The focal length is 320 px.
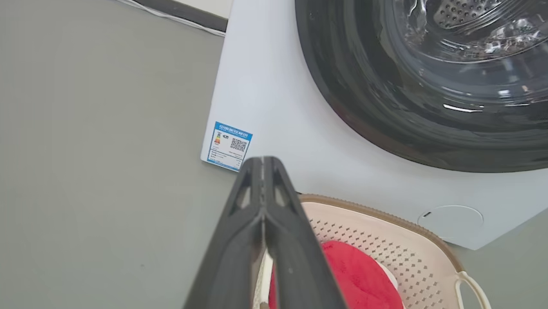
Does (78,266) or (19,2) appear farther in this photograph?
(19,2)

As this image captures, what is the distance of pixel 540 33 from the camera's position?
1.372 feet

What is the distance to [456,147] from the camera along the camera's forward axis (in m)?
0.486

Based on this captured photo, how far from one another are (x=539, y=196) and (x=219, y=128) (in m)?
0.565

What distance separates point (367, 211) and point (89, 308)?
1.464 ft

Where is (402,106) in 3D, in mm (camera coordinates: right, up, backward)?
(192, 73, -473)

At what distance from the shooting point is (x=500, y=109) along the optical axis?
18.29 inches

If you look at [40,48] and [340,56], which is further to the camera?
[40,48]

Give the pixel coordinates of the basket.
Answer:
(409, 264)

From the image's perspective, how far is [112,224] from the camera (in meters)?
0.529

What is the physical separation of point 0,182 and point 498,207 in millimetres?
884

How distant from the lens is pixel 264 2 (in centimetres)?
39.0

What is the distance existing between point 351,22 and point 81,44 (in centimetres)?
75.0

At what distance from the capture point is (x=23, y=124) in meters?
0.608

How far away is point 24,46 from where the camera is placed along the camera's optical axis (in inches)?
29.08

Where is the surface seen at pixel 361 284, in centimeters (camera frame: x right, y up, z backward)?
(14.3, -21.4, -52.9)

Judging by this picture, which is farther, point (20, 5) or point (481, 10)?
point (20, 5)

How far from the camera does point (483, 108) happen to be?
46.8 centimetres
